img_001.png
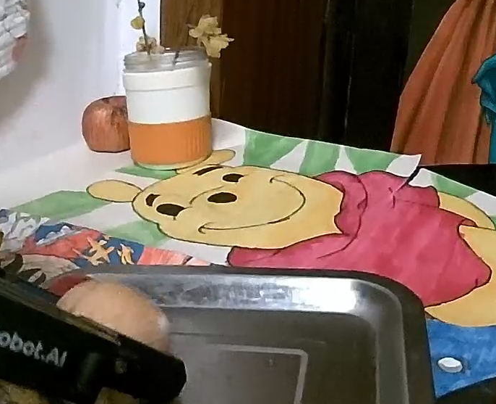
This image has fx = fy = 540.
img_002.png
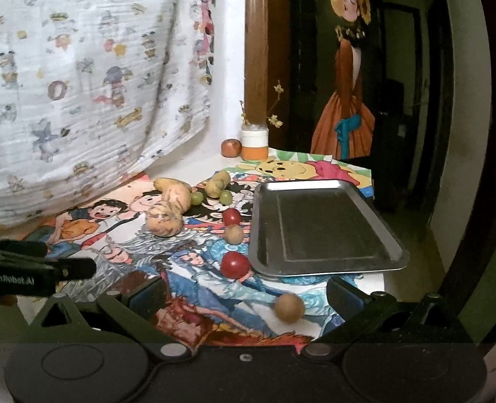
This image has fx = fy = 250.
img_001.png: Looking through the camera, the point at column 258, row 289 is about 27cm away.
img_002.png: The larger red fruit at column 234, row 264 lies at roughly 26cm from the camera.
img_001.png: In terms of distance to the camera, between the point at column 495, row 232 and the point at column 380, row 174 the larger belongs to the point at column 380, row 174.
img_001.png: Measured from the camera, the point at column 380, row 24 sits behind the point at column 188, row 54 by 25cm.
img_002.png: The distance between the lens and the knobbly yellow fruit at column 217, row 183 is 44cm.
